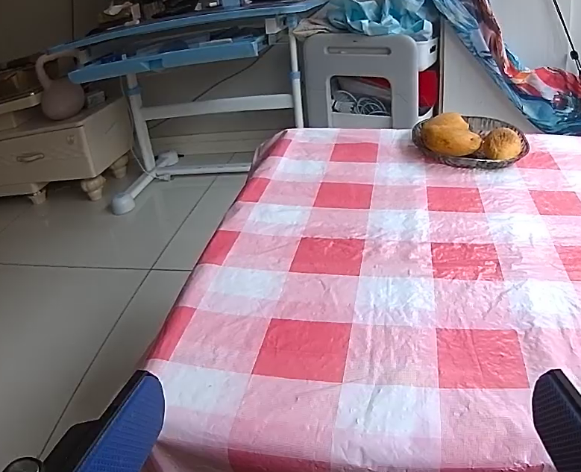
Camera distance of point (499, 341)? Roughly 0.272 meters from the viewpoint.
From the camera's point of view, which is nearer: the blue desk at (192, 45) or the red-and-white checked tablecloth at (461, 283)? The closer one is the red-and-white checked tablecloth.
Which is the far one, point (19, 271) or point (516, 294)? I'd go with point (19, 271).
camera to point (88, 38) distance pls 1.142 meters or so.
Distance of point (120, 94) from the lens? The depth is 1.593 meters.
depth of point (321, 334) Around 0.299 meters.
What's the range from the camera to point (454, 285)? Its depth is about 0.328 meters.
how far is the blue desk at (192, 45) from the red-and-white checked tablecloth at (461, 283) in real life I'd say 0.994 meters.
